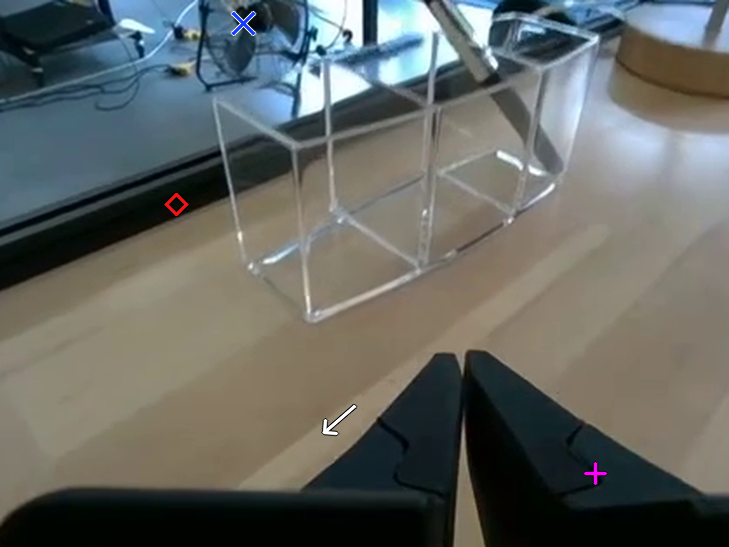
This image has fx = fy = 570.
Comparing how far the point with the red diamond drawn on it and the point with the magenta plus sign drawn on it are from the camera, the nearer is the point with the magenta plus sign drawn on it.
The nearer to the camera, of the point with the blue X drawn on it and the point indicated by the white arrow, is the point indicated by the white arrow.
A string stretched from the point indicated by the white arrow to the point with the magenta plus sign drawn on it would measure 0.138 meters.
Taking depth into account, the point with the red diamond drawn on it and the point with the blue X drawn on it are 2.368 meters apart.
